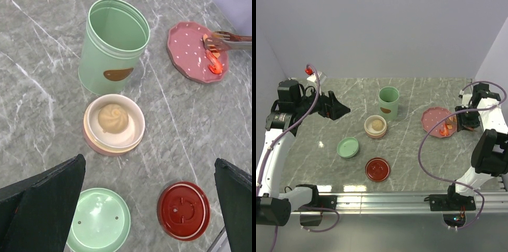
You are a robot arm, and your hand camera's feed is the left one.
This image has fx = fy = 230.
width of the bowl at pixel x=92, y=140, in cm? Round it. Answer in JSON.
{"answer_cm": 12}
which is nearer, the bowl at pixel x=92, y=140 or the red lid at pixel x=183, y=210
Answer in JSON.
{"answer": "bowl"}
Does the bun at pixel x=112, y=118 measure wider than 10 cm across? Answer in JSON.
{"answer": false}
